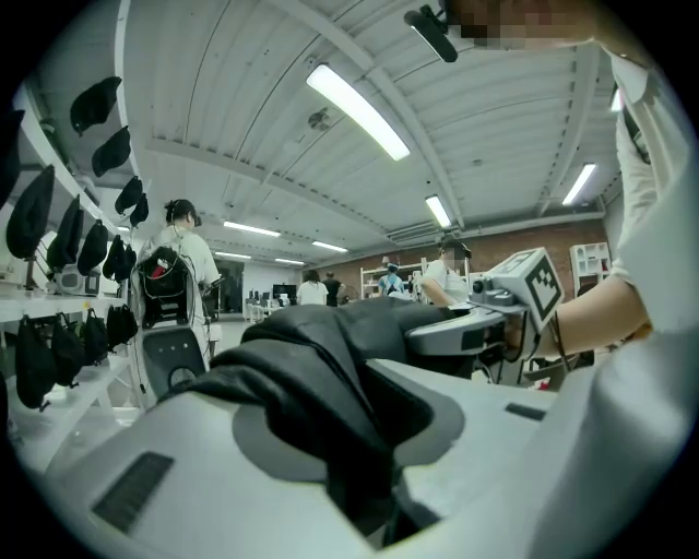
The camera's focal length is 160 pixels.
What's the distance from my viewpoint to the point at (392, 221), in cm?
382.7 centimetres
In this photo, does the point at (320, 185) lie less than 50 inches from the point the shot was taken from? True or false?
false
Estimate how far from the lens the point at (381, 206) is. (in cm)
316.5 centimetres
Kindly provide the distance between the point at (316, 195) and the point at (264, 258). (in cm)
290.1 centimetres
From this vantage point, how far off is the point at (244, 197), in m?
2.547 metres
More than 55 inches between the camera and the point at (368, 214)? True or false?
true
